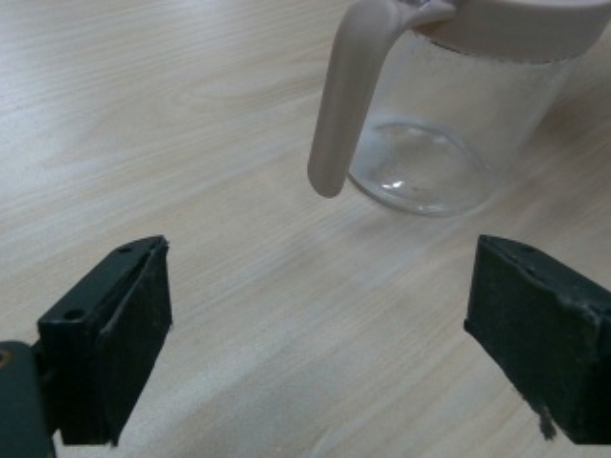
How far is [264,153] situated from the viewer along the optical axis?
20.8cm

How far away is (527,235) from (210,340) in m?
0.15

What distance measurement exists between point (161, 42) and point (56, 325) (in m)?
0.25

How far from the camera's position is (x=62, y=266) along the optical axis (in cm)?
15.0

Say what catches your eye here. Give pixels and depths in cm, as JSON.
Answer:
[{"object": "jug", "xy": [445, 124], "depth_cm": 15.3}]

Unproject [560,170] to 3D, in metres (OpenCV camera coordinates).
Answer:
(0.138, -0.032, 0.231)

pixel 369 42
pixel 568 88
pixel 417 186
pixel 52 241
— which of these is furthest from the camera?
pixel 568 88

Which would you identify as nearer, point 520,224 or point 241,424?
point 241,424

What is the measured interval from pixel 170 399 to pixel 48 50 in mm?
230

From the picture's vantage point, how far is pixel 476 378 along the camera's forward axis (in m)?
0.14

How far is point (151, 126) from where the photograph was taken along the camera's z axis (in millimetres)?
209

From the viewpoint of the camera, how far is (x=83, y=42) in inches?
9.97

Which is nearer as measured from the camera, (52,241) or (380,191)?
(52,241)

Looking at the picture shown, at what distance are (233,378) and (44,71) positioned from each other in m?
0.21

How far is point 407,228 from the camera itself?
0.19 m

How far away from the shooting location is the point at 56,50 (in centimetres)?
24.4

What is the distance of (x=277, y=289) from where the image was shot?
15.7 cm

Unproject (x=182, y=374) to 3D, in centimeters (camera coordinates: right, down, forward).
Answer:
(-4.0, 4.7, 13.1)
